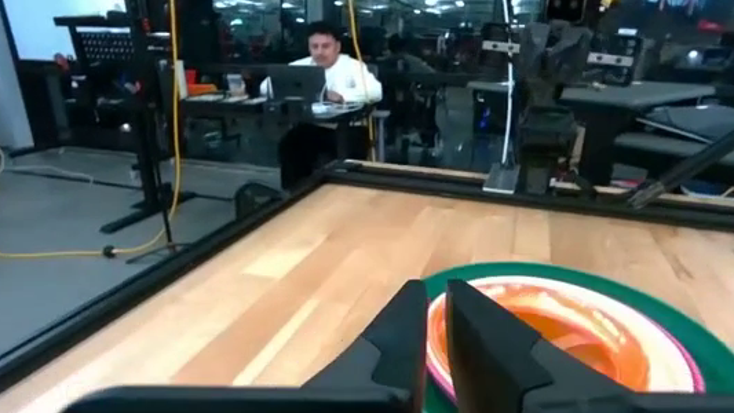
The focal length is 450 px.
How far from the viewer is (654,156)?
891mm

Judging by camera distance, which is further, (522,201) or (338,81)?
(338,81)

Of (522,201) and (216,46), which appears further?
(216,46)

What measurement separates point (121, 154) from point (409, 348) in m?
4.869

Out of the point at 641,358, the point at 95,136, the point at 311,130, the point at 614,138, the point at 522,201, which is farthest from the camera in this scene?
the point at 95,136

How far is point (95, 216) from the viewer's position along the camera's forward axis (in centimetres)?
298.4

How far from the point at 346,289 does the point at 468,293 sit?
1.243 feet

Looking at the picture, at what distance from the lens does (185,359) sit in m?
0.358

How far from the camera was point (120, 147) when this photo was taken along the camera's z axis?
4259 millimetres

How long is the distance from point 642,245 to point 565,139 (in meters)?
0.184

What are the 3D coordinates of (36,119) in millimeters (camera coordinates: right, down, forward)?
(-2961, -783, 4159)

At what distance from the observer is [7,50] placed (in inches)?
152.48

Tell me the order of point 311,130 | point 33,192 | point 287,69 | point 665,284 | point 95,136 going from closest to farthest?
point 665,284
point 287,69
point 311,130
point 33,192
point 95,136

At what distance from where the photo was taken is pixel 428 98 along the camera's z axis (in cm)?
348.4

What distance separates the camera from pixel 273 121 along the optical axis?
84.03 inches

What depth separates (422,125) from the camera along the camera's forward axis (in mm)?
3559

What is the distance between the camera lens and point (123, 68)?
7.473ft

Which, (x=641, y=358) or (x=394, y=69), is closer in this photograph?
(x=641, y=358)

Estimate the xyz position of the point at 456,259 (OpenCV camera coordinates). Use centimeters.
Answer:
(10.8, 6.4, 52.8)

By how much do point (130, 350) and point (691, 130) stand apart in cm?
104.9

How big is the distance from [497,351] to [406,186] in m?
0.708

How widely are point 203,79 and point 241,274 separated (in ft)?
8.499

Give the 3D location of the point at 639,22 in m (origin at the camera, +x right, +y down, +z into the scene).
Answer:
(0.590, -0.397, 0.934)
